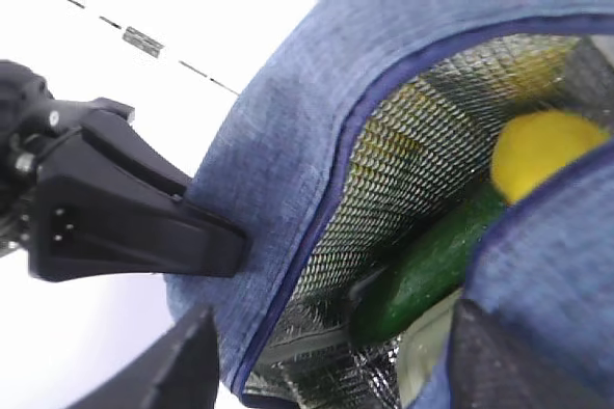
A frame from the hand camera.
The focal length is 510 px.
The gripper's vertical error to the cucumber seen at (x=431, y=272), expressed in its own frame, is 5.6 cm down.
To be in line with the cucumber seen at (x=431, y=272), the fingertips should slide 5.5 cm right.
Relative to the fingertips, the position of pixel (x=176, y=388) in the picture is lower.
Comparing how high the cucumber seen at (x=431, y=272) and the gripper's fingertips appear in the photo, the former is higher.
